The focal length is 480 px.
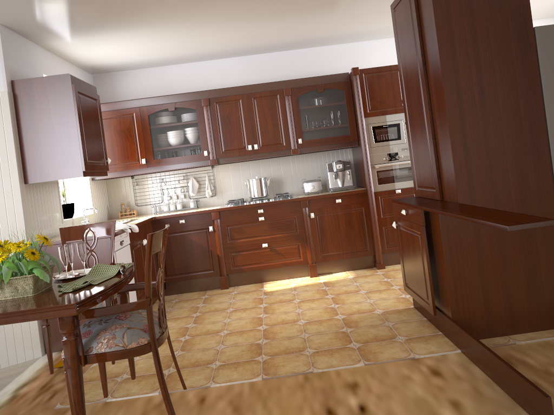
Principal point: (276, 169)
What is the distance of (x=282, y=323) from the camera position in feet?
11.4

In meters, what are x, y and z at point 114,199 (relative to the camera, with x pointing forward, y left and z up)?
(5.37, 1.82, -0.34)

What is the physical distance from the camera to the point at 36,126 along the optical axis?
3.56 meters

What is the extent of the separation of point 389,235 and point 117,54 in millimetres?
3260

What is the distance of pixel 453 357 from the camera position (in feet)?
8.48

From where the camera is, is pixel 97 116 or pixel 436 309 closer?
pixel 436 309

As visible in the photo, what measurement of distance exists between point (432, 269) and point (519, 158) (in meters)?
0.84

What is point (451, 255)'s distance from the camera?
2.75m

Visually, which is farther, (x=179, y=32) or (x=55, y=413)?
(x=179, y=32)

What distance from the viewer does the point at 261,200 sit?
4999 millimetres

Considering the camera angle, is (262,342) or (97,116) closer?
(262,342)

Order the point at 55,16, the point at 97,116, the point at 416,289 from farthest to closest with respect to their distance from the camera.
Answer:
the point at 97,116
the point at 55,16
the point at 416,289

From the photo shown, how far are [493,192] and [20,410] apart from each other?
2908 millimetres

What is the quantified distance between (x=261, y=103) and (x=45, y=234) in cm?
236

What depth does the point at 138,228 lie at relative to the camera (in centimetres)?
433

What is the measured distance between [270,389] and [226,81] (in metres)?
3.65

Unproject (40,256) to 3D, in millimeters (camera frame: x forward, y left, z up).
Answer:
(1928, 954, -352)

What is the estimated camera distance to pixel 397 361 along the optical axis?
2627 mm

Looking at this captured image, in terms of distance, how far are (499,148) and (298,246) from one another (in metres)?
2.51

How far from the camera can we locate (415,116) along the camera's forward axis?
323cm

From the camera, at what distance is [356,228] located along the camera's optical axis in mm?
4846

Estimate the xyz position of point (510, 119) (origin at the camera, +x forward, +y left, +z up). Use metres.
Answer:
(2.76, -1.35, 0.29)

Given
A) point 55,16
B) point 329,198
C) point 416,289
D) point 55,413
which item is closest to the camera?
point 55,413
